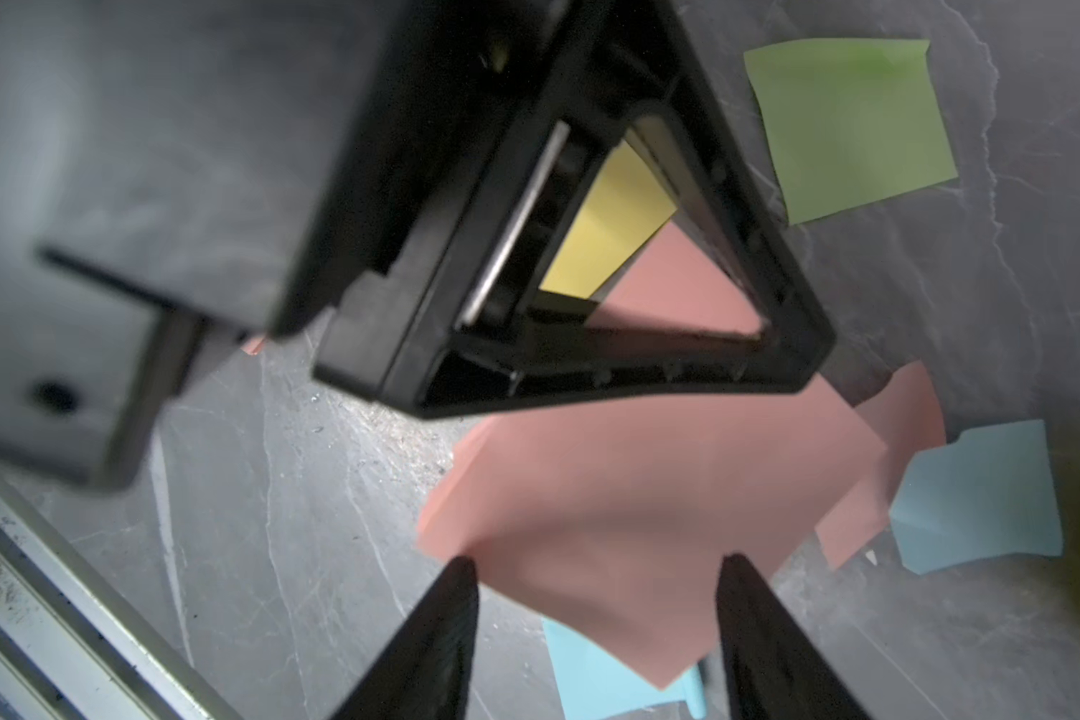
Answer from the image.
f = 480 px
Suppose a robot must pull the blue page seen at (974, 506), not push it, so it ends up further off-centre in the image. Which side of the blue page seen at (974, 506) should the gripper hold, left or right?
right

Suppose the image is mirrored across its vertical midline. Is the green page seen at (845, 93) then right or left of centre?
left

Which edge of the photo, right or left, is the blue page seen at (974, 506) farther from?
left

